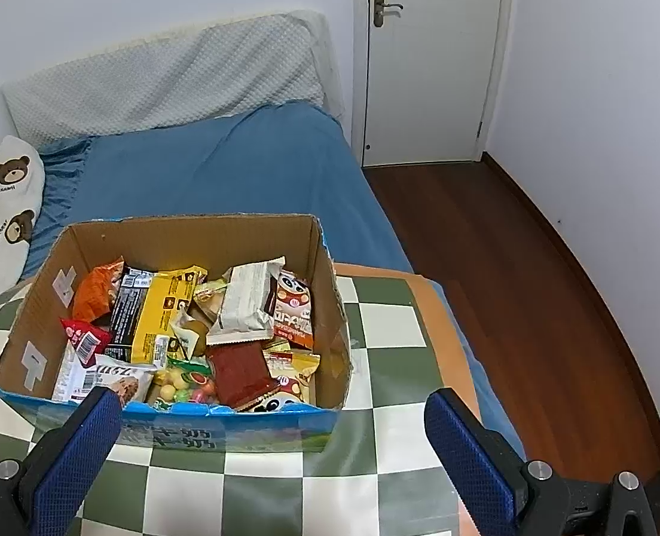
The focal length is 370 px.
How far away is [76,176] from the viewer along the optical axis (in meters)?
1.215

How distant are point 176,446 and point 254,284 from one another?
192 mm

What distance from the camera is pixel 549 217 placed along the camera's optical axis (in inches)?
69.78

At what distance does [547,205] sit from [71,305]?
210.6 cm

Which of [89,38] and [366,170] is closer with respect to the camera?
[89,38]

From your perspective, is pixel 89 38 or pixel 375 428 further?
pixel 89 38

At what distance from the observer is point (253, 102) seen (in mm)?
1548

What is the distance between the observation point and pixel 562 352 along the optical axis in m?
1.327

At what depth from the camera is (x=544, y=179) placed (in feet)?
5.719

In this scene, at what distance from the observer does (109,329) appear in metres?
0.407

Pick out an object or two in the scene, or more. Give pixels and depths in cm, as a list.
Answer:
- dark red packet [238,374]: 34.5 cm
- white door [436,10]: 145.3 cm
- yellow-and-black pack [161,314]: 39.7 cm
- blue sheet [214,165]: 124.8 cm
- white wrapper [245,303]: 37.5 cm
- open cardboard box [34,321]: 31.6 cm

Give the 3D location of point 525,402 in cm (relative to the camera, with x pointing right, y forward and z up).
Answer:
(74.7, 117.3, -47.8)

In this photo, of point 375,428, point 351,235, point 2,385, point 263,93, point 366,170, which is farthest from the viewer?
point 366,170

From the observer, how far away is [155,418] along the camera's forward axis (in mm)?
257

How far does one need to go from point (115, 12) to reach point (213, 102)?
0.646m

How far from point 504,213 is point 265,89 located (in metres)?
1.400

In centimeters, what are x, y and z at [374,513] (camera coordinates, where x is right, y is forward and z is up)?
(5.5, 31.3, -24.5)

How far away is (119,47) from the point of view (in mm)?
1197
